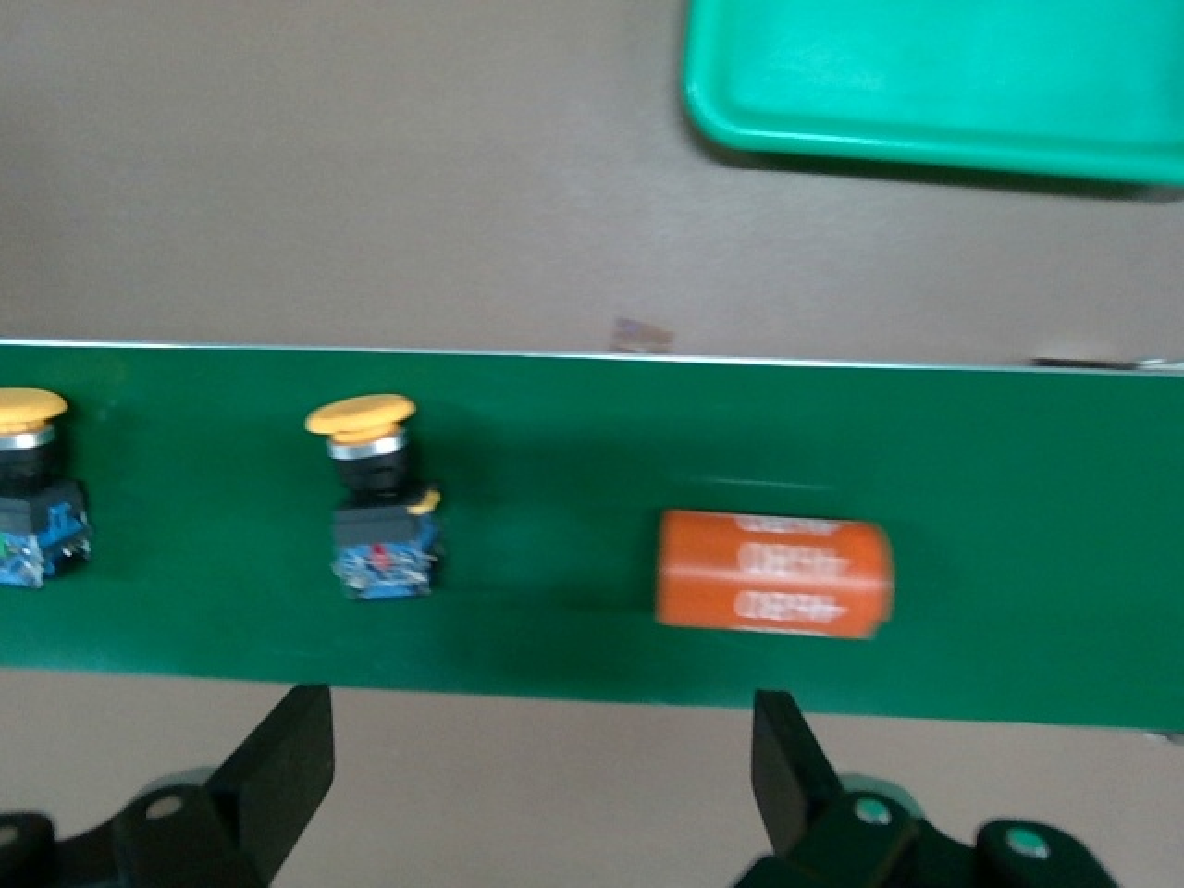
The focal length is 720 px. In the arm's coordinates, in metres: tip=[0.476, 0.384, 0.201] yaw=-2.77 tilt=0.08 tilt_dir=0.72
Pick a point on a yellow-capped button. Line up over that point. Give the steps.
Yellow-capped button: at (356, 420)
Going straight down, the gripper lands at: (591, 544)
Error right in the picture ~ -0.088 m
Error up in the picture ~ 0.055 m
Picture right, in the arm's axes = (cos(yaw), sin(yaw)) = (cos(-2.77), sin(-2.77)) = (-0.932, -0.363)
Picture up, in the arm's axes = (-sin(yaw), cos(yaw)) = (0.363, -0.932)
Move = error right * picture right + error up * picture up = -0.088 * (-0.932, -0.363) + 0.055 * (0.363, -0.932) = (0.102, -0.019) m
New position = tip + move = (0.476, 0.384) + (0.102, -0.019) = (0.578, 0.365) m
Length of the move = sqrt(0.102**2 + (-0.019)**2) = 0.104 m
Already lined up (within 0.02 m)? 0.104 >= 0.02, so no
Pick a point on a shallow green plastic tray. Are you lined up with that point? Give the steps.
Shallow green plastic tray: at (1059, 87)
Going straight down, the gripper lands at: (591, 544)
Error right in the picture ~ 0.208 m
Error up in the picture ~ 0.194 m
Picture right, in the arm's axes = (cos(yaw), sin(yaw)) = (cos(-2.77), sin(-2.77)) = (-0.932, -0.363)
Picture up, in the arm's axes = (-sin(yaw), cos(yaw)) = (0.363, -0.932)
Move = error right * picture right + error up * picture up = 0.208 * (-0.932, -0.363) + 0.194 * (0.363, -0.932) = (-0.123, -0.256) m
New position = tip + move = (0.476, 0.384) + (-0.123, -0.256) = (0.353, 0.128) m
Length of the move = sqrt((-0.123)**2 + (-0.256)**2) = 0.284 m
Lined up (within 0.02 m)? 0.284 >= 0.02, so no
